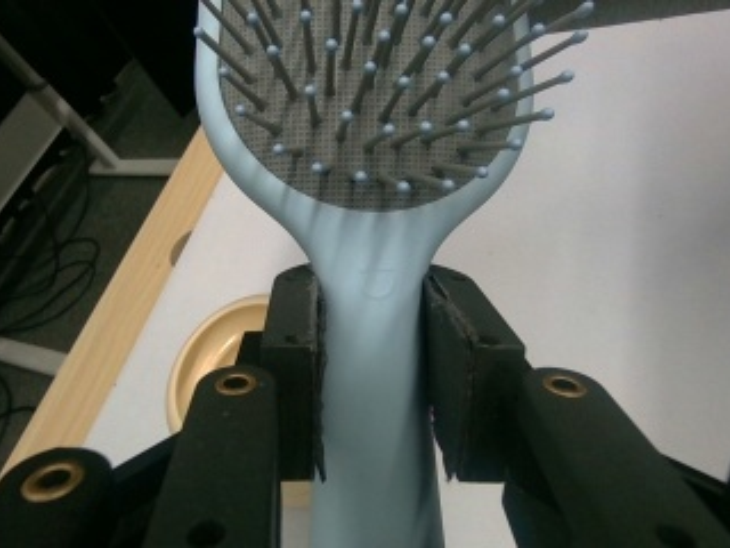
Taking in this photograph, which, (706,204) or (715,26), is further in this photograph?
(715,26)

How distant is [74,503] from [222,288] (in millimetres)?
381

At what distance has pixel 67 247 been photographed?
1661mm

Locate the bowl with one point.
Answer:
(195, 366)

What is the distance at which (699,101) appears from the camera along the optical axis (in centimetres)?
38.2

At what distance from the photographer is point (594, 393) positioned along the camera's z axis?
6.9 cm

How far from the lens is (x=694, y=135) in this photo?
14.46 inches

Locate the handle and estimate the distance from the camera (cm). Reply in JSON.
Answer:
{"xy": [372, 343], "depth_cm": 9.2}

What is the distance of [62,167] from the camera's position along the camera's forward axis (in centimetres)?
195.5

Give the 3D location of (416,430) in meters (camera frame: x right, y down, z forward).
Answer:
(0.009, 0.028, 0.090)

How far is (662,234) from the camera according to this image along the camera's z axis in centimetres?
33.6

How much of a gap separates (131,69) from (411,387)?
8.532 ft

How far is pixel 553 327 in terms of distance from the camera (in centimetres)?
32.2

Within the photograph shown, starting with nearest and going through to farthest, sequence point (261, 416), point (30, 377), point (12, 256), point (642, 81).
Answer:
point (261, 416)
point (642, 81)
point (30, 377)
point (12, 256)

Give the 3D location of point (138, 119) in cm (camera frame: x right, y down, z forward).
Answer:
(-94.1, -63.8, 197.6)

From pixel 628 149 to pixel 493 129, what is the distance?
340 mm

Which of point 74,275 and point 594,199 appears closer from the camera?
point 594,199

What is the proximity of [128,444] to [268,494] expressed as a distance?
0.371m

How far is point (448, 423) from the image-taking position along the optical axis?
8.1 cm
